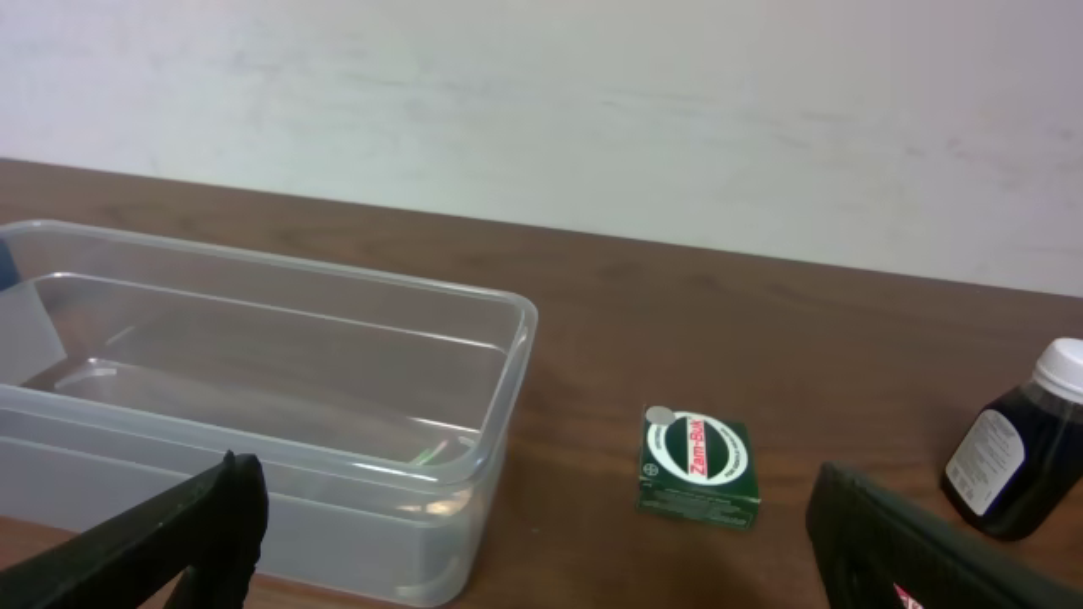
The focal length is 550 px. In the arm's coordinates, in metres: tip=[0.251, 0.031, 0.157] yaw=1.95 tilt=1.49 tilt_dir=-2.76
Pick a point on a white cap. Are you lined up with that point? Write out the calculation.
White cap: pixel (1061, 367)
Spot straight below the gripper: below the picture
Gap right in the picture ≈ 0.258 m
Gap up in the picture ≈ 0.153 m
Picture right, in the arm's axes = (cos(yaw), sin(yaw)) = (cos(1.95), sin(1.95)) = (-0.370, 0.929)
Picture up, in the arm's axes = (-sin(yaw), cos(yaw)) = (-0.929, -0.370)
Move = gap right · picture right + gap up · picture up = 0.258 · (-0.370, 0.929) + 0.153 · (-0.929, -0.370) = (-0.238, 0.183) m
Goal = tip + move = (0.251, 0.031) + (-0.238, 0.183) = (0.013, 0.214) m
Distance to move = √((-0.238)² + 0.183²) = 0.300 m
Lined up (within 0.02 m)? 0.300 ≥ 0.02, so no
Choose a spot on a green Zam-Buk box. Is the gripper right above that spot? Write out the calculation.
Green Zam-Buk box: pixel (694, 464)
Spot straight below the gripper: below the picture
Gap right in the picture ≈ 0.089 m
Gap up in the picture ≈ 0.152 m
Picture right, in the arm's axes = (cos(yaw), sin(yaw)) = (cos(1.95), sin(1.95)) = (-0.370, 0.929)
Picture up, in the arm's axes = (-sin(yaw), cos(yaw)) = (-0.929, -0.370)
Move = gap right · picture right + gap up · picture up = 0.089 · (-0.370, 0.929) + 0.152 · (-0.929, -0.370) = (-0.174, 0.026) m
Goal = tip + move = (0.251, 0.031) + (-0.174, 0.026) = (0.077, 0.057) m
Distance to move = √((-0.174)² + 0.026²) = 0.176 m
Lined up (within 0.02 m)? 0.176 ≥ 0.02, so no
